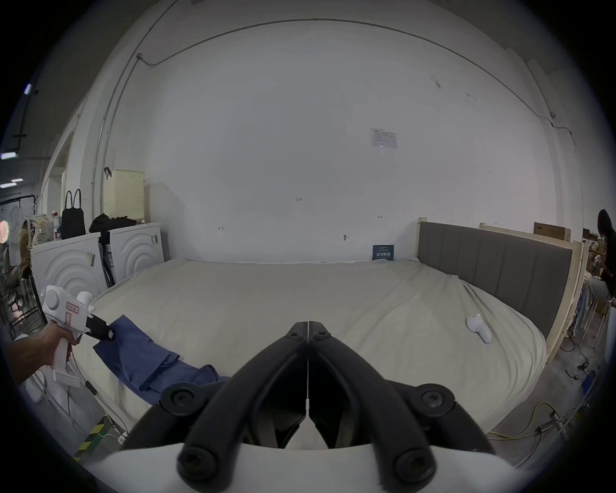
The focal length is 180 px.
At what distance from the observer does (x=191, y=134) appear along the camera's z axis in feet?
4.036

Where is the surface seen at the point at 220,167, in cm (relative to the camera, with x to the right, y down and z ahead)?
(-71.1, -64.8, 128.4)

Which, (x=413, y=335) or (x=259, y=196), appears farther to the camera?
(x=259, y=196)

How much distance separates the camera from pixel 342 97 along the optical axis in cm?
115.0

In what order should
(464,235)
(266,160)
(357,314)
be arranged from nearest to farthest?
(357,314) < (464,235) < (266,160)

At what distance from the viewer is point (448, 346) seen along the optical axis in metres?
0.376

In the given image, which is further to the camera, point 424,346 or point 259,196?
point 259,196

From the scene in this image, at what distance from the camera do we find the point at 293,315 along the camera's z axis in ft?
2.023

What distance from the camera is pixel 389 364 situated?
0.369 meters

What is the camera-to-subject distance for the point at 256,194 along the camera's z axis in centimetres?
131.7

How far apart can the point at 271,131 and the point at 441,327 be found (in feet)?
5.161

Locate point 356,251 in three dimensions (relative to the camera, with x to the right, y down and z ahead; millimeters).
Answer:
(371, 34, 1367)

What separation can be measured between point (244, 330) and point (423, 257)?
1229mm

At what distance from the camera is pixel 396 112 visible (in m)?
1.151

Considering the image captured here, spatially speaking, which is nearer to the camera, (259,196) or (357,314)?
(357,314)

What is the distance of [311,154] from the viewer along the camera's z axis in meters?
1.253

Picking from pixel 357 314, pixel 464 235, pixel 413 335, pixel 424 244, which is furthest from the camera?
pixel 424 244

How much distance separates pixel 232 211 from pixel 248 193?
19.5 centimetres

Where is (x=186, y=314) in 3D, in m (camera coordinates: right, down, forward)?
(-0.463, 0.257, 0.563)

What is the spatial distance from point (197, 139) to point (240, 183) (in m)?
0.649

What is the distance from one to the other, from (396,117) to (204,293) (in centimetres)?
183.6

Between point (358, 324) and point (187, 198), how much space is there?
1607 millimetres

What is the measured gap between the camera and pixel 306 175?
1.283 meters
